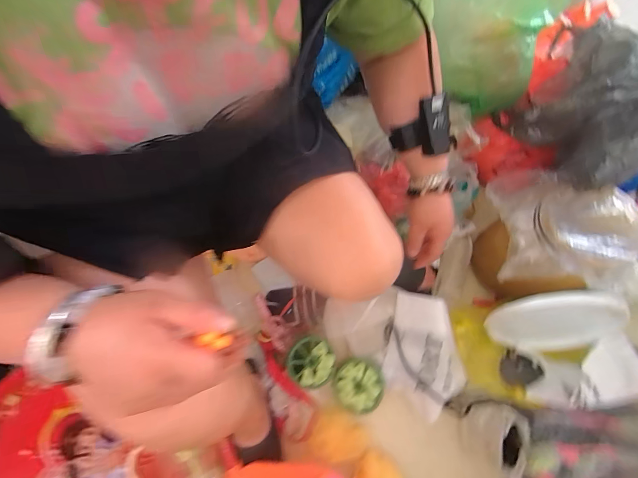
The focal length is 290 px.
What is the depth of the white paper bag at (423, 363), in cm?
62.1
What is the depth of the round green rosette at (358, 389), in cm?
62.4
